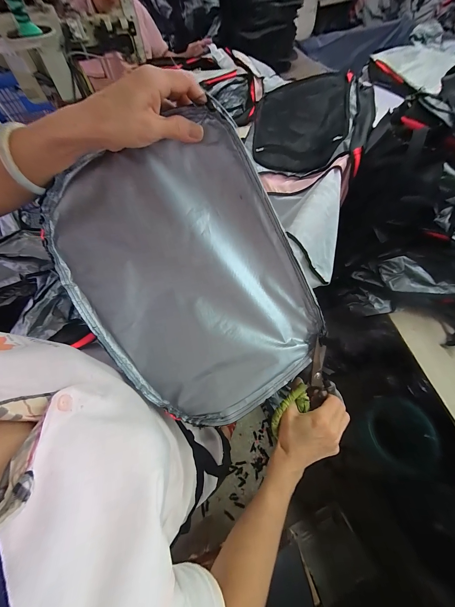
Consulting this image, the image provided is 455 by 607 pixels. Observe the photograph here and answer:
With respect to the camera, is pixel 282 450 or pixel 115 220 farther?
pixel 282 450

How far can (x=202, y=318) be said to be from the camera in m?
0.32

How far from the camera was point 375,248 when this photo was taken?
0.59 metres

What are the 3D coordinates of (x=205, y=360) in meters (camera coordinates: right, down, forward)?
(-0.031, 0.080, 0.319)

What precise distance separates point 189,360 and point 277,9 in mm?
1823

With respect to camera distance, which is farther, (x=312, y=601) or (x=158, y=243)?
(x=312, y=601)

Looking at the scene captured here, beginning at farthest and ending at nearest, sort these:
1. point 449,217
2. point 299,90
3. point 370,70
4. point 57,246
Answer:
point 370,70 → point 299,90 → point 449,217 → point 57,246

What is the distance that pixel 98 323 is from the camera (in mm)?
319

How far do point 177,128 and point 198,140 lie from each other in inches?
1.01

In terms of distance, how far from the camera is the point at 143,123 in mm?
227

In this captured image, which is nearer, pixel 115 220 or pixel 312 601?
pixel 115 220

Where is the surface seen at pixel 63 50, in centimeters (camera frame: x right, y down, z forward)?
(-57.8, -89.2, 79.8)

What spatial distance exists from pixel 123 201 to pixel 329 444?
16.77 inches

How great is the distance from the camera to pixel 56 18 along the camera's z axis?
2.415ft

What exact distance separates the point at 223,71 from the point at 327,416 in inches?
60.72

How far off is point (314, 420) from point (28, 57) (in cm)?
135.0

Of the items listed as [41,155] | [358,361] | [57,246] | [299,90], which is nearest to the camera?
[41,155]

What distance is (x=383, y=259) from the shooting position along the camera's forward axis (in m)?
0.56

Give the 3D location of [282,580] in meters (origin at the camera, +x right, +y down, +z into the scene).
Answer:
(0.133, 0.662, 0.540)

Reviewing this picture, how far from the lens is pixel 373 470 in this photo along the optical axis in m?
1.03

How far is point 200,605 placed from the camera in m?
0.19

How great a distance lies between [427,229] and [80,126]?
69.1cm

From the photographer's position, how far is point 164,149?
0.27m
